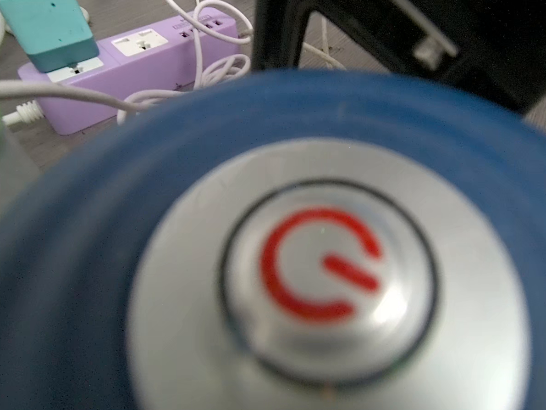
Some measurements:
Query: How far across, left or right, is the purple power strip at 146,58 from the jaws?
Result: 11.6 cm left
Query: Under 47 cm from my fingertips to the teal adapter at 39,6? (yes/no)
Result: yes
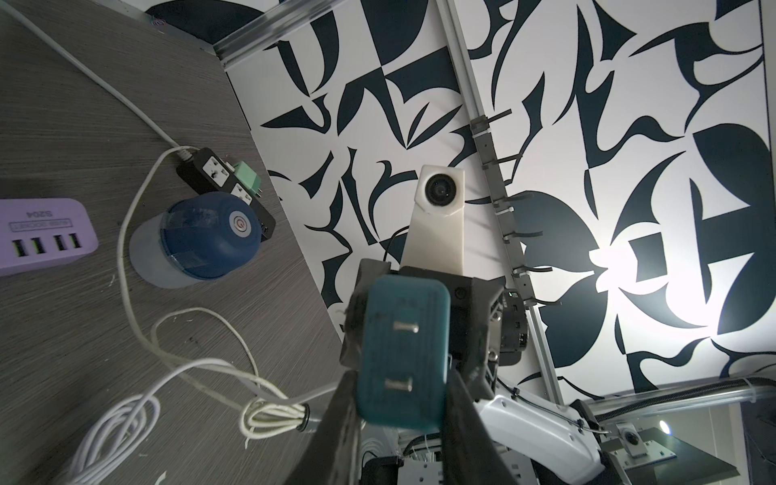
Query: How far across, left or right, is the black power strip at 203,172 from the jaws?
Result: 27.3 cm left
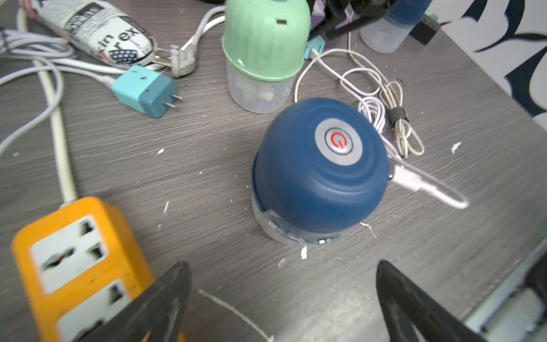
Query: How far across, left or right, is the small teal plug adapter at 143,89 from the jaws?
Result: 13.9 cm left
